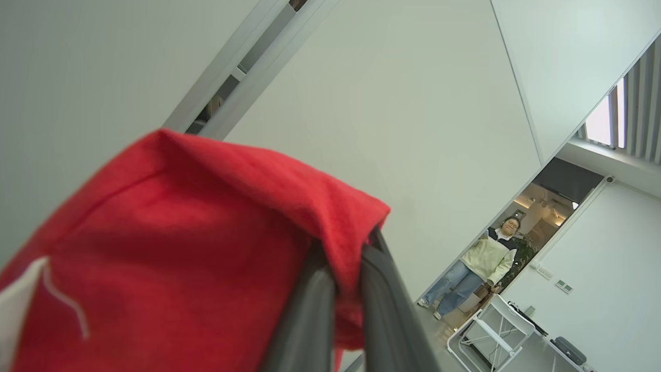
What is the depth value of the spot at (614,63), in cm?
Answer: Looks like 97.1 cm.
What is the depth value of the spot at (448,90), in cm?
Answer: Looks like 69.2 cm.
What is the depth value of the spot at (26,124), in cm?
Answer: Looks like 38.9 cm.
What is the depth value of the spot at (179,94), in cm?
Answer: Looks like 45.6 cm.
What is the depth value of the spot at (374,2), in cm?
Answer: Looks like 51.4 cm.
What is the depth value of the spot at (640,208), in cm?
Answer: Looks like 244.6 cm.
